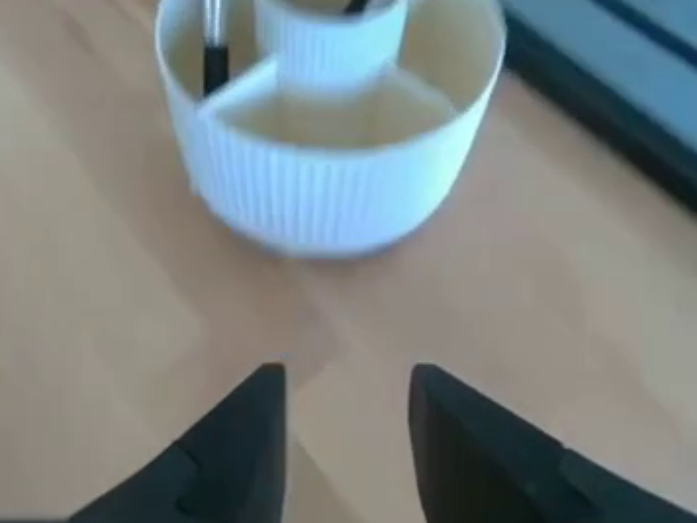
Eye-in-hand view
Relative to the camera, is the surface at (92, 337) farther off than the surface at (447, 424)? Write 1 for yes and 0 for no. 1
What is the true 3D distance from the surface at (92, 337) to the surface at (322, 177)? 140 mm
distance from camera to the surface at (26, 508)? 255 mm
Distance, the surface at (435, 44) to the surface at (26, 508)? 276 mm
